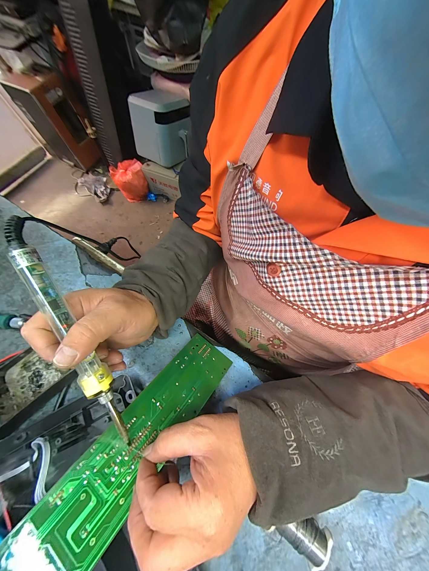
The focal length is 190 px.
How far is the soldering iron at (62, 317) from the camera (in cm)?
17.7
